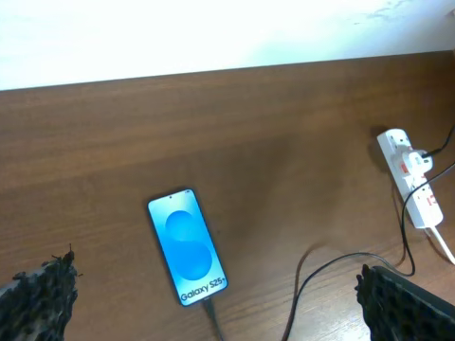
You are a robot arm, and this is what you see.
Input: Let's figure out how wide the phone is. [cm] Format: JSON
Output: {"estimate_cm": 7.2}
Input: Please, the length of the phone? [cm] Format: JSON
Output: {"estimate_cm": 15.6}
Input: Along the viewing direction, how far away is the phone? [cm] Format: JSON
Output: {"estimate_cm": 44.2}
Input: What is the distance between the white adapter at pixel 409,166 and the phone at pixel 198,276, measured point to point? [cm] Format: JSON
Output: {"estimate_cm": 44.6}
